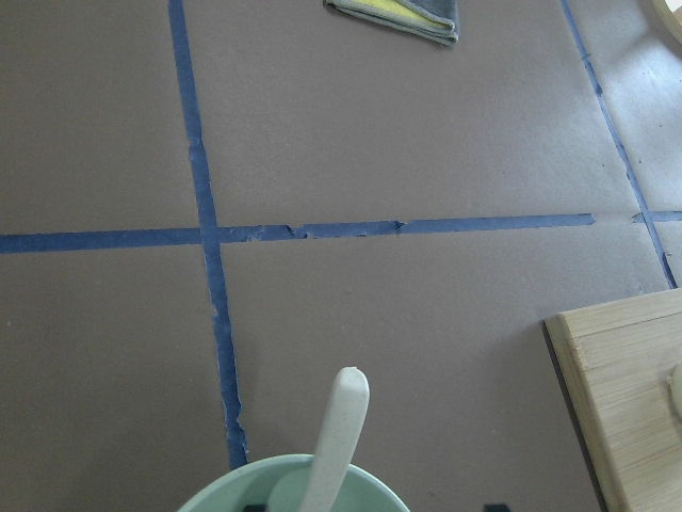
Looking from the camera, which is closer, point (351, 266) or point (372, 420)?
point (372, 420)

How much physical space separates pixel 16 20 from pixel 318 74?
0.184m

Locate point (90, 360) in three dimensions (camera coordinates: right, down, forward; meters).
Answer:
(-0.122, 0.049, 0.241)

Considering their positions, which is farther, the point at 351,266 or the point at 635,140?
the point at 635,140

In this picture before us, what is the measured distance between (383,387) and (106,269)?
6.61 inches

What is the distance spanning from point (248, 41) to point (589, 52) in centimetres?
36.2

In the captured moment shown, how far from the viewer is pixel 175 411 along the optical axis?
248 mm

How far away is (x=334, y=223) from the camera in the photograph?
1.047 ft

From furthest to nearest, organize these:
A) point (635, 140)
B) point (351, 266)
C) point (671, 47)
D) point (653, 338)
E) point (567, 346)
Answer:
point (671, 47) > point (635, 140) > point (653, 338) > point (567, 346) > point (351, 266)

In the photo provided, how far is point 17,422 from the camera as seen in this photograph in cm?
22.2

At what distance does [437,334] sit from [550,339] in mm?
95

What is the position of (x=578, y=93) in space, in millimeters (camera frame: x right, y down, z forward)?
(225, -158, 471)

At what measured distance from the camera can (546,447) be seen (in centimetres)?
32.6

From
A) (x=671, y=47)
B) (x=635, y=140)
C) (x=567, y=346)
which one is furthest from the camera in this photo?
(x=671, y=47)

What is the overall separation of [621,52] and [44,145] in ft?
1.820

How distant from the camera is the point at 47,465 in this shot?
0.221 metres

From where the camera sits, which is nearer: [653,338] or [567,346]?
[567,346]

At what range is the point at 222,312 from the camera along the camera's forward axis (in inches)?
10.76

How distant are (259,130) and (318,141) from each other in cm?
4.0

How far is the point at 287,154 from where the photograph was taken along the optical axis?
322mm

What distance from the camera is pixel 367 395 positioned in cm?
21.0

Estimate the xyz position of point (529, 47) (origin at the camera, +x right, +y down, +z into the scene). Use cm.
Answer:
(17.6, -19.9, 46.6)

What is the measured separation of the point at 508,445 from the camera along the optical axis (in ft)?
1.035
